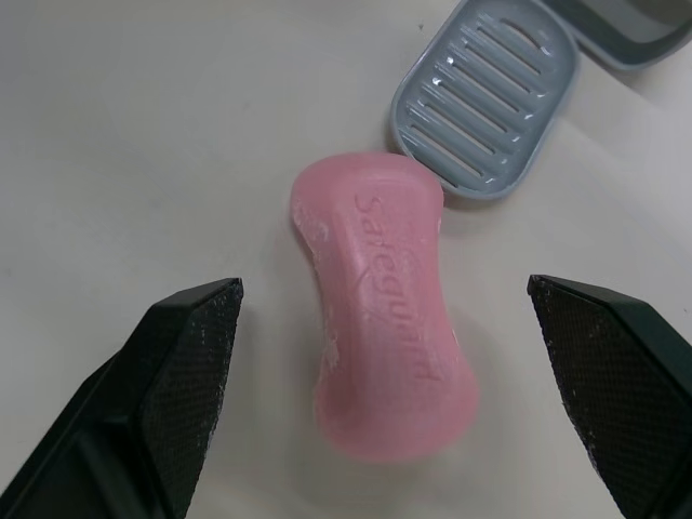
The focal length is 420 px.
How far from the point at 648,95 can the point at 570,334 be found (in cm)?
17.0

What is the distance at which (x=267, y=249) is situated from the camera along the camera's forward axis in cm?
12.8

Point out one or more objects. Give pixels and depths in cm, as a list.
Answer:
- soap (384, 358): 10.8 cm

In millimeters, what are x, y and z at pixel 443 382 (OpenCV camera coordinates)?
(25, 31, 109)

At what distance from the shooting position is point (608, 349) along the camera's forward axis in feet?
0.233

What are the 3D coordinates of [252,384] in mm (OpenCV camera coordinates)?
(-26, 33, 114)

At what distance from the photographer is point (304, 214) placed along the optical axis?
125 millimetres

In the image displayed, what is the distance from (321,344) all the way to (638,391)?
7.8cm

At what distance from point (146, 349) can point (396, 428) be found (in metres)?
0.064

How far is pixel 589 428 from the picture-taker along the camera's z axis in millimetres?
76

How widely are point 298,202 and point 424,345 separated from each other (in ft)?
0.183

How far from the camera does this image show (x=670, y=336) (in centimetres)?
6.5

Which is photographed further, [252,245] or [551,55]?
[551,55]

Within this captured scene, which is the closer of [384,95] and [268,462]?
[268,462]

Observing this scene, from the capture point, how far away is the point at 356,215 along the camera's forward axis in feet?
0.385

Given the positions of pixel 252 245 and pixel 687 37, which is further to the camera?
pixel 687 37

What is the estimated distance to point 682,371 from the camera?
0.059m

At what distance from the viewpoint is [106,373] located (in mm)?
61
